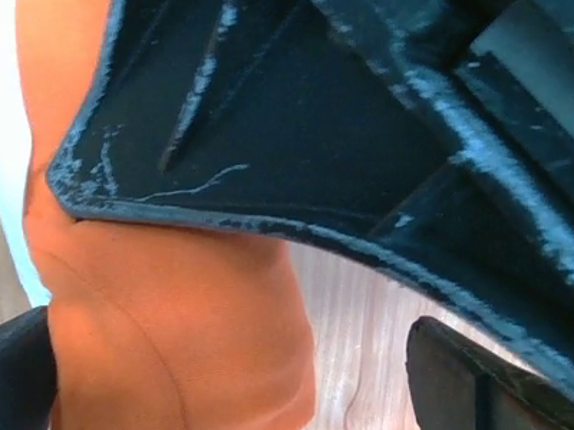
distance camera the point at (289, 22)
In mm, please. The depth is 92 mm.
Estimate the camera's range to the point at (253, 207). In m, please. Around 0.102 m.
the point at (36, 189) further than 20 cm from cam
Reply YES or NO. NO.
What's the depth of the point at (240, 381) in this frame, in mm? Somewhere near 130 mm.
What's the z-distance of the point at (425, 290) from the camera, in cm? 7.6 cm, roughly.
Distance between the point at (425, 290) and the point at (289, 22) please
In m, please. Somewhere around 0.044 m.
